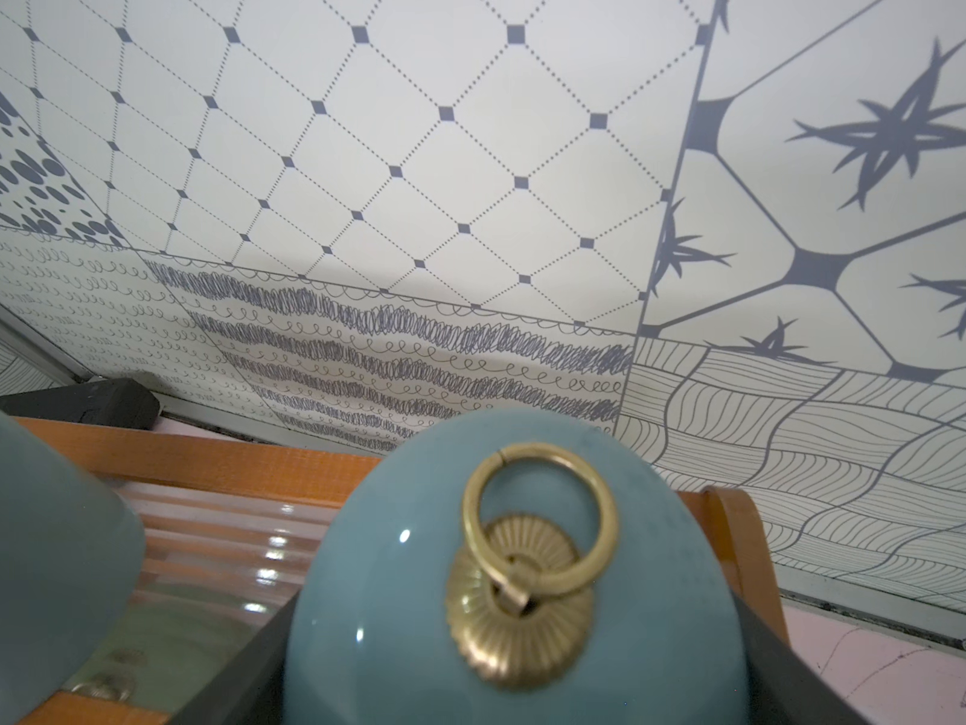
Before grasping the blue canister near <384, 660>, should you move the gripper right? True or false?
False.

